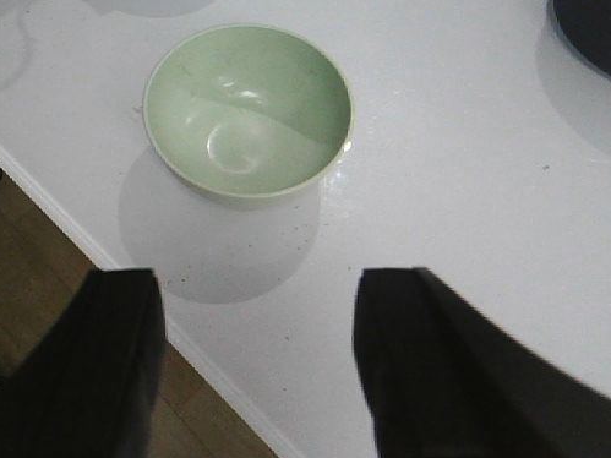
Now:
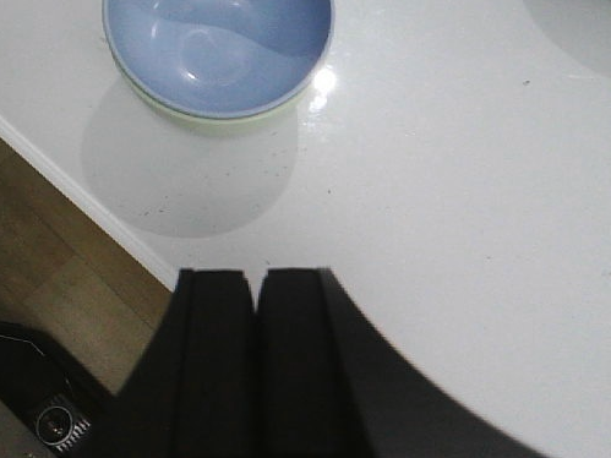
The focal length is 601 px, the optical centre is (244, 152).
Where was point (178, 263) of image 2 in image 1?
[198, 335]
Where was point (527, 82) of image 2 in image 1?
[546, 167]
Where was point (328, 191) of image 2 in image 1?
[349, 267]
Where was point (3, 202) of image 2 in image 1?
[19, 256]
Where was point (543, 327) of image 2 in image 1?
hidden
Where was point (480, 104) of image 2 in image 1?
[500, 186]
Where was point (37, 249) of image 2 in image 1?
[49, 305]
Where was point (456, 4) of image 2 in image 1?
[476, 87]
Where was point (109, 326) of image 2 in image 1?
hidden
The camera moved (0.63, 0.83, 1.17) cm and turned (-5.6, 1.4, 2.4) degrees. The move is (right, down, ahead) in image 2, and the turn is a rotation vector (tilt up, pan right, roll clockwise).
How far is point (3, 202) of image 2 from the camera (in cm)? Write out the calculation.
Match in image 1: (19, 256)
Lens distortion: small
With the camera's turn undone = (19, 256) rotated by (5.6, -1.4, -2.4) degrees = (8, 207)
Shift in x = 8 - 3 = 5 px, too small to triangulate
Depth ≈ 112.8 cm
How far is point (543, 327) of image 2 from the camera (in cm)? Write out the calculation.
Match in image 1: hidden, so can't triangulate
Depth ≈ 35.7 cm
